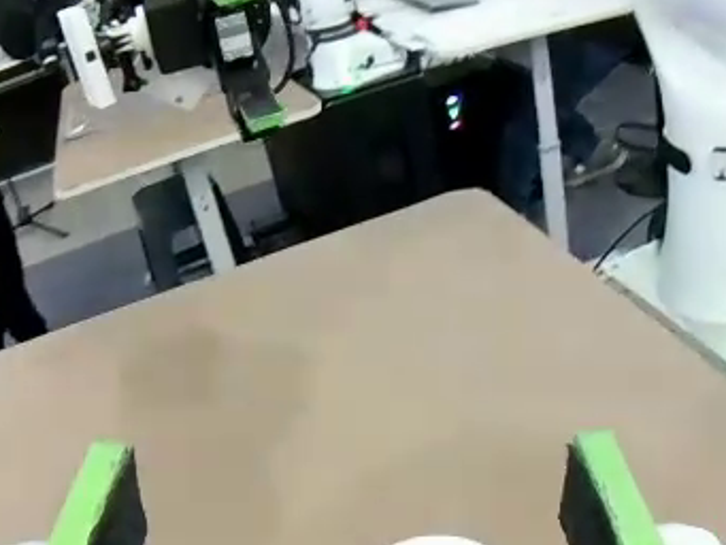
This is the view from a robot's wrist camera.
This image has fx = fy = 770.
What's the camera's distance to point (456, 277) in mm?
675 millimeters
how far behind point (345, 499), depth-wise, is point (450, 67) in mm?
2104 millimeters
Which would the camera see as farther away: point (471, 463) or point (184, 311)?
point (184, 311)
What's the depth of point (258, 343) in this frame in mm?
649 millimeters
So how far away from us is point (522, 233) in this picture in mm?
711 millimeters
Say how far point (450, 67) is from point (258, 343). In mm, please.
2111 millimeters
